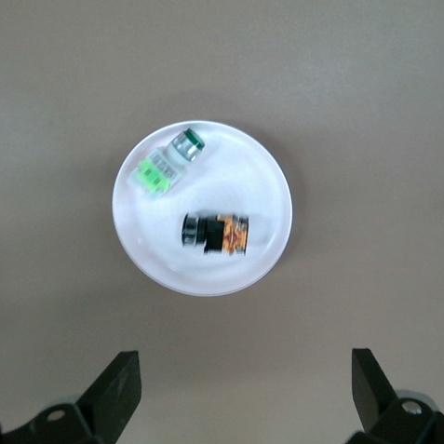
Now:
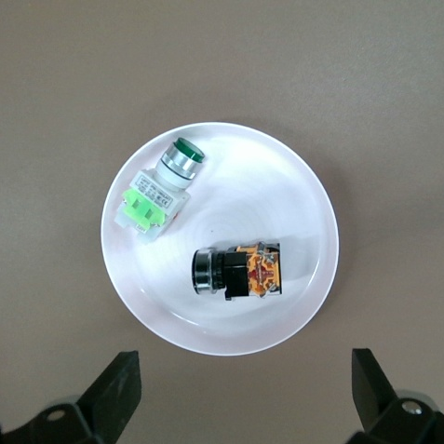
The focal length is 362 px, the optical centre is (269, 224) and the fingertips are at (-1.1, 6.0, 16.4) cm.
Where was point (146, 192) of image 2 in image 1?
[158, 165]
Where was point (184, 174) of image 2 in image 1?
[187, 156]
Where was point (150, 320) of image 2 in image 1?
[141, 262]
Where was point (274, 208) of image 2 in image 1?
[248, 191]
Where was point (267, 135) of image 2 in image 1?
[252, 138]
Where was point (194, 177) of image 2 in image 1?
[194, 159]
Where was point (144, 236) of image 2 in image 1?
[148, 197]
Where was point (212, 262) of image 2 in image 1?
[198, 224]
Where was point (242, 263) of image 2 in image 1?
[220, 229]
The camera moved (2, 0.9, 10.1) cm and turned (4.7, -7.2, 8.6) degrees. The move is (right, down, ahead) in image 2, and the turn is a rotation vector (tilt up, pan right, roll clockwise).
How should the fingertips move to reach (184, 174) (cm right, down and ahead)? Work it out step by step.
In image 1: (187, 156)
Lens distortion: small
Without the rotation = (187, 156) rotated by (-4.7, 7.2, -8.6) degrees = (228, 197)
Parallax in x = 228 - 184 = 44 px
Pixels from centre = 228 - 269 = -41 px
Depth = (focal length * move right - pixels from centre * move ahead) / parallax = (362 * 2 - (-41) * 10.1) / 44 = (724 - (-414.1)) / 44 = 1138.1 / 44 = 25.9 cm
Right of the camera = (x - centre x) * depth / focal length = (184 - 269) * 25.9 / 362 = -6.1 cm
Down from the camera = (y - centre y) * depth / focal length = (174 - 224) * 25.9 / 362 = -3.6 cm
Offset = (right, down, depth) - fingertips = (-6.1, -3.6, 25.9) - (-1.1, 6.0, 16.4) = (-5.0, -9.6, 9.5) cm
Would closing now pinch that exact spot? no
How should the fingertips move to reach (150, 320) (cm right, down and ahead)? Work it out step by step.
In image 1: (141, 262)
Lens distortion: small
Without the rotation = (141, 262) rotated by (-4.7, 7.2, -8.6) degrees = (198, 306)
Parallax in x = 198 - 150 = 48 px
Pixels from centre = 198 - 269 = -71 px
Depth = (focal length * move right - pixels from centre * move ahead) / parallax = (362 * 2 - (-71) * 10.1) / 48 = (724 - (-717.1)) / 48 = 1441.1 / 48 = 30.0 cm
Right of the camera = (x - centre x) * depth / focal length = (150 - 269) * 30.0 / 362 = -9.9 cm
Down from the camera = (y - centre y) * depth / focal length = (320 - 224) * 30.0 / 362 = 8.0 cm
Offset = (right, down, depth) - fingertips = (-9.9, 8.0, 30.0) - (-1.1, 6.0, 16.4) = (-8.8, 2.0, 13.6) cm
Would closing now pinch that exact spot? no
